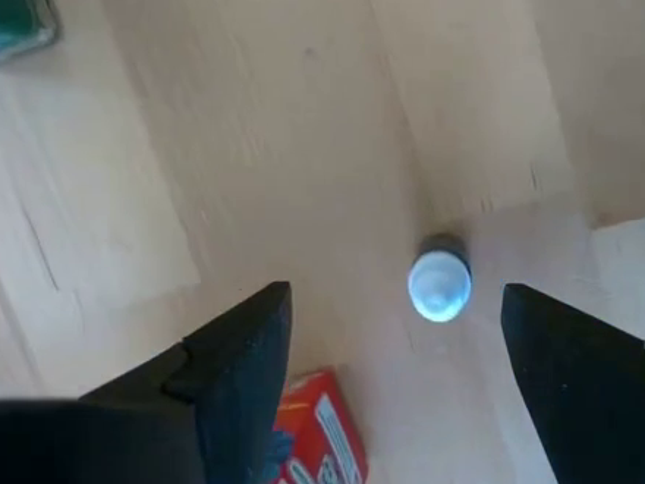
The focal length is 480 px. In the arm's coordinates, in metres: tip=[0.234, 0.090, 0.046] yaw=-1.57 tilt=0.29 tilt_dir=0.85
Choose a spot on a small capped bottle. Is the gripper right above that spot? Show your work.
Small capped bottle: at (440, 285)
Where the gripper would land: (415, 272)
Offset right in the image ≈ 0.007 m
Offset up in the image ≈ -0.002 m
Image right, in the arm's axes = (cos(yaw), sin(yaw)) = (cos(-1.57), sin(-1.57)) = (0.001, -1.000)
Image up, in the arm's axes = (-sin(yaw), cos(yaw)) = (1.000, 0.001)
Move = offset right × image right + offset up × image up = 0.007 × (0.001, -1.000) + (-0.002) × (1.000, 0.001) = (-0.002, -0.007) m
New position = tip + move = (0.234, 0.090) + (-0.002, -0.007) = (0.232, 0.083) m
Distance to move = √((-0.002)² + (-0.007)²) = 0.007 m
Lined up (within 0.02 m)? 0.007 < 0.02, so yes
